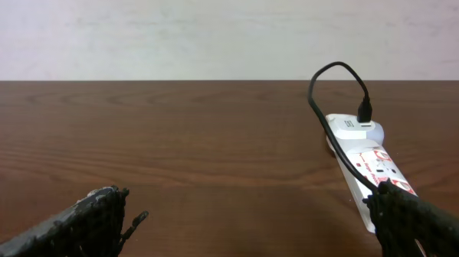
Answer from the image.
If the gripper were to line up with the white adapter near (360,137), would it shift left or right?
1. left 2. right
2
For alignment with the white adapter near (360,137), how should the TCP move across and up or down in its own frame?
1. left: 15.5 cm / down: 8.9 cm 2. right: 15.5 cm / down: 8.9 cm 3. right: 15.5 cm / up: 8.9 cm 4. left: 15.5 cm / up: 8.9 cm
2
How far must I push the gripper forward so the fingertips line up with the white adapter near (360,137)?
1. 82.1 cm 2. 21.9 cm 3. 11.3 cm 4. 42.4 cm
2
